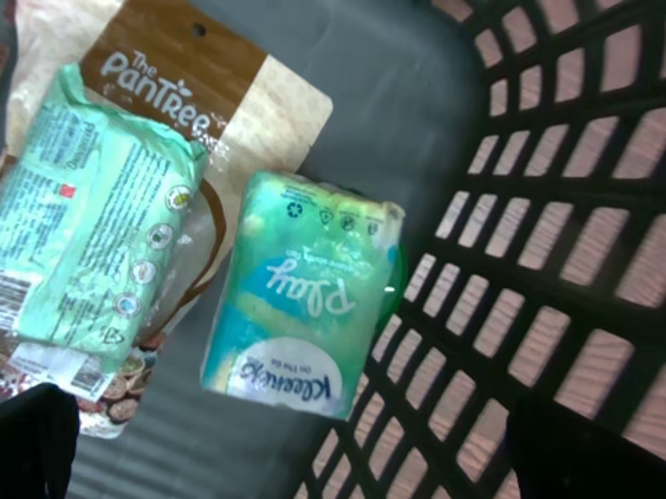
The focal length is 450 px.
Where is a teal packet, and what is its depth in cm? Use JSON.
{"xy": [318, 236], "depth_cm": 14.0}
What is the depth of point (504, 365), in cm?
15.5
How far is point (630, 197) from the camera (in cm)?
13.6
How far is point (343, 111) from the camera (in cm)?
24.6
